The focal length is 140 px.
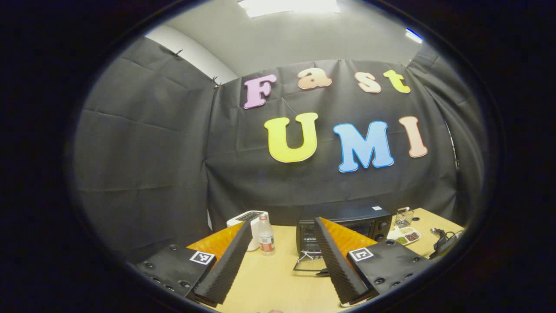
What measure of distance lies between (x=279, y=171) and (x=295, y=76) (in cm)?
88.2

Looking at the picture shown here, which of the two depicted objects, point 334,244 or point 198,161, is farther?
point 198,161

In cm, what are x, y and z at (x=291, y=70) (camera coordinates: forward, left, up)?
(99.6, -11.6, 89.4)

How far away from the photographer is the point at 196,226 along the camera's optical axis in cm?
72.6

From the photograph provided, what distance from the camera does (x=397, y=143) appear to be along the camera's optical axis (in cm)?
62.2

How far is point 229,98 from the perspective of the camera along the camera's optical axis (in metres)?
1.121

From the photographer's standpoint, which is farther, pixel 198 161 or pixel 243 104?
pixel 243 104

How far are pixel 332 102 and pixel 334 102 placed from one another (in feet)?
0.034

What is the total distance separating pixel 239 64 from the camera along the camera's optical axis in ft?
7.116

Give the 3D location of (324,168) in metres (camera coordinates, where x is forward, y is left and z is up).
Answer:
(0.759, -0.262, -0.061)

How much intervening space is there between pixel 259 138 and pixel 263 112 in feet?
0.765

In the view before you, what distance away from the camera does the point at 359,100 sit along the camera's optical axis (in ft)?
2.441

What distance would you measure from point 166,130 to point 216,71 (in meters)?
2.036

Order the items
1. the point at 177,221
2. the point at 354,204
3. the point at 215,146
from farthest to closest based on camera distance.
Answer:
1. the point at 215,146
2. the point at 177,221
3. the point at 354,204

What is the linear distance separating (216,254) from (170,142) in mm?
953

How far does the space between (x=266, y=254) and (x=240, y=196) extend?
51.3 cm

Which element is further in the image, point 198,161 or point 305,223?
point 198,161

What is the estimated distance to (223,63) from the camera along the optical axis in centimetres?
208.0

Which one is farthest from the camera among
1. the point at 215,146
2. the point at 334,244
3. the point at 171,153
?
the point at 215,146

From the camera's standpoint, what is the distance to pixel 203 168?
3.120 ft

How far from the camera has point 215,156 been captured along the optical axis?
3.254 feet

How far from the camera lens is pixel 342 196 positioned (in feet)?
2.298

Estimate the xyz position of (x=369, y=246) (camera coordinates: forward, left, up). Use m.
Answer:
(0.063, -0.064, -0.070)
